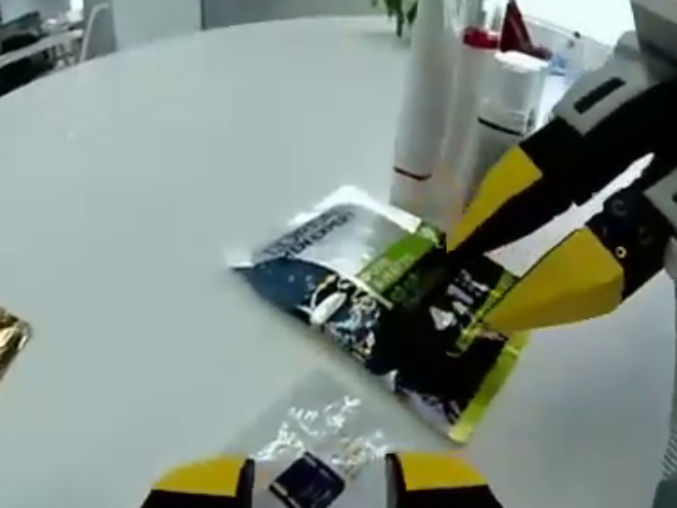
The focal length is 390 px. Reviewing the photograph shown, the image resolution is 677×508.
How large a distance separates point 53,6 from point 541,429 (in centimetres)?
547.3

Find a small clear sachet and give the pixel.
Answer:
(313, 468)

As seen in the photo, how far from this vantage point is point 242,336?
180mm

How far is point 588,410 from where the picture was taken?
158 millimetres

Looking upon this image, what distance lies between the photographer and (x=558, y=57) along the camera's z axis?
3.184 feet

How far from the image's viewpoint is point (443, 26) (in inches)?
7.13

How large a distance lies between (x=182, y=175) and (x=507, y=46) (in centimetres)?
94.9

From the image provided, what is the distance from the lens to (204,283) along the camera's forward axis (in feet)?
0.67

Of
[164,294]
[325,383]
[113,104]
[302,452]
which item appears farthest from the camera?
[113,104]

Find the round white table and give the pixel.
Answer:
(102, 225)

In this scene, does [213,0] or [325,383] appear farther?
[213,0]

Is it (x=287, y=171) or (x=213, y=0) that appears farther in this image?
(x=213, y=0)

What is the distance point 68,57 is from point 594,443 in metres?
3.49

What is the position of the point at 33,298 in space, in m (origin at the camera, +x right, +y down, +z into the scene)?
(-0.187, 0.024, 0.181)

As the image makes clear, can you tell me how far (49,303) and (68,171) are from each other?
183 millimetres

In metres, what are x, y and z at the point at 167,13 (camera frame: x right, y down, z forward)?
(-1.207, -1.806, 2.224)

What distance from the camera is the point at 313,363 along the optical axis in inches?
6.77

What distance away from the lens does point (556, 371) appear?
17.7 centimetres

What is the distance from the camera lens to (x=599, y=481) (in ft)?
0.42
